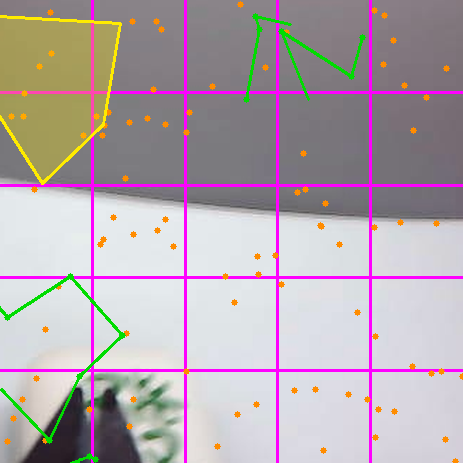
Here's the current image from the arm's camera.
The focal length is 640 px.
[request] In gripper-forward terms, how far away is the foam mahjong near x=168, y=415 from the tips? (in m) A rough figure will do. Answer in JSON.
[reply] {"answer_m": 0.13}
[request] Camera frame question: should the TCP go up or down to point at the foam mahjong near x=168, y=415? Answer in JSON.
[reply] {"answer": "down"}
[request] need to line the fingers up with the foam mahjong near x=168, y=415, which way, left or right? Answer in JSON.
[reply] {"answer": "right"}
